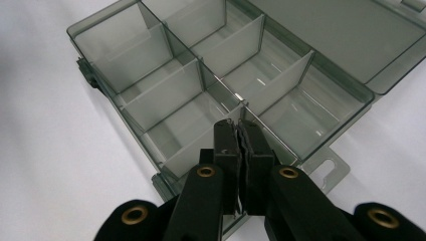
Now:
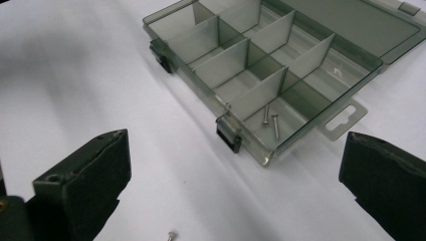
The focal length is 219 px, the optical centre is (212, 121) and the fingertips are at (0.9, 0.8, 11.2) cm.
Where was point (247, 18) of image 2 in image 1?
[209, 20]
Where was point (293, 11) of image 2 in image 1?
[262, 15]
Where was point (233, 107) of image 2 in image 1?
[169, 166]
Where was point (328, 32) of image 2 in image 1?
[305, 47]
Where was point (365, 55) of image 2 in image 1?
[351, 83]
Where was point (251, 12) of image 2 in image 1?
[213, 12]
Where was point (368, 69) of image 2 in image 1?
[357, 99]
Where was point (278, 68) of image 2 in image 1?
[235, 104]
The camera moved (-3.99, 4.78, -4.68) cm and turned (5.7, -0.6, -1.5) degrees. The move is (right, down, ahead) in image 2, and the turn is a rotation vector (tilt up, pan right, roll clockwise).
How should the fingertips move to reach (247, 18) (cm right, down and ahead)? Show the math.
Same point in image 1: (209, 20)
Lens distortion: small
Without the rotation = (209, 20) rotated by (-5.7, 0.6, 1.5) degrees = (214, 45)
Shift in x = 214 - 247 = -33 px
Pixels from centre = 214 - 212 = 2 px
Depth = (focal length · move right - pixels from centre · move ahead) / shift = (219 · (-3.99) - 2 · (-4.68)) / (-33) = (-873.81 - (-9.36)) / (-33) = -864.45 / (-33) = 26.2 cm
Right of the camera = (x - centre x) · depth / focal length = (247 - 212) · 26.2 / 219 = 4.2 cm
Down from the camera = (y - centre y) · depth / focal length = (18 - 121) · 26.2 / 219 = -12.3 cm
Offset = (right, down, depth) - fingertips = (4.2, -12.3, 26.2) - (0.9, 0.8, 11.2) = (3.3, -13.1, 15.0) cm
Between the fingers? no
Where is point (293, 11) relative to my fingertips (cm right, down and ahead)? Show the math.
Same point in image 1: (262, 15)
Lens distortion: small
Without the rotation = (262, 15) rotated by (-5.7, 0.6, 1.5) degrees = (265, 42)
Shift in y = 42 - 11 = 31 px
Pixels from centre = 42 - 121 = -79 px
Depth = (focal length · move down - pixels from centre · move ahead) / shift = (219 · 4.78 - (-79) · (-4.68)) / 31 = (1046.82 - 369.72) / 31 = 677.1 / 31 = 21.8 cm
Right of the camera ≈ 8.3 cm
Down from the camera ≈ -11.0 cm
Offset = (right, down, depth) - fingertips = (8.3, -11.0, 21.8) - (0.9, 0.8, 11.2) = (7.4, -11.8, 10.6) cm
Between the fingers? no
